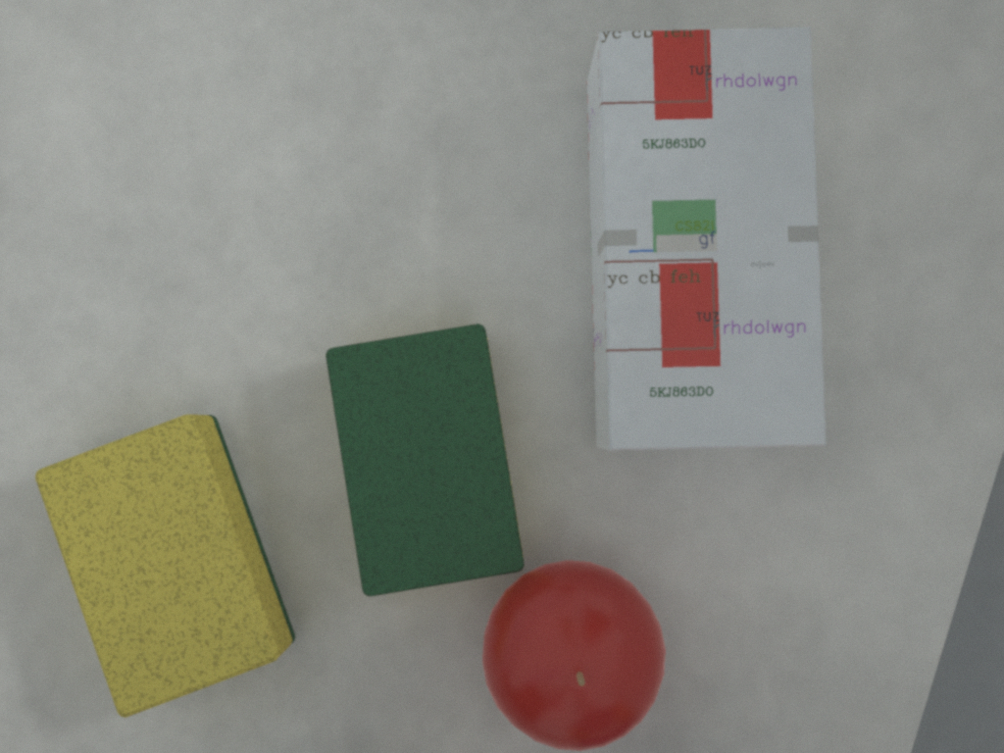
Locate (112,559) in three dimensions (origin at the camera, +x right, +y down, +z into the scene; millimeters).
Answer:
(-164, 77, 405)

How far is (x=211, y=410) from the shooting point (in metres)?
0.443

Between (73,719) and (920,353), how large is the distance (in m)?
0.421

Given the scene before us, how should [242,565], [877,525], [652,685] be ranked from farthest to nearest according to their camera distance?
[877,525] → [242,565] → [652,685]

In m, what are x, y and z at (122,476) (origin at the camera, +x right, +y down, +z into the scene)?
(-0.160, 0.042, 0.406)

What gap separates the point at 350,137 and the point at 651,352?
6.98 inches

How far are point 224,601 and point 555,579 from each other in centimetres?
14.0

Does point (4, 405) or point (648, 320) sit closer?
point (648, 320)

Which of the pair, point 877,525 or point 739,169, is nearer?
point 739,169

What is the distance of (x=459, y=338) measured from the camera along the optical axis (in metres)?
0.410

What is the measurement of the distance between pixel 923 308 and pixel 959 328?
1.9 centimetres

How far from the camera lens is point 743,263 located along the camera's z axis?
0.385 metres

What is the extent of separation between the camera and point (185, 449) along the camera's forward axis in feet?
1.335

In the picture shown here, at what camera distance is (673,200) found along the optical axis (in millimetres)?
387

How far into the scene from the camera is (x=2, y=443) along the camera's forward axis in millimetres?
442

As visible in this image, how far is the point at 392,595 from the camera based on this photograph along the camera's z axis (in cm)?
43.8

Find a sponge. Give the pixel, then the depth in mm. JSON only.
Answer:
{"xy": [166, 562], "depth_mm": 405}

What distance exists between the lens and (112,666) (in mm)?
403
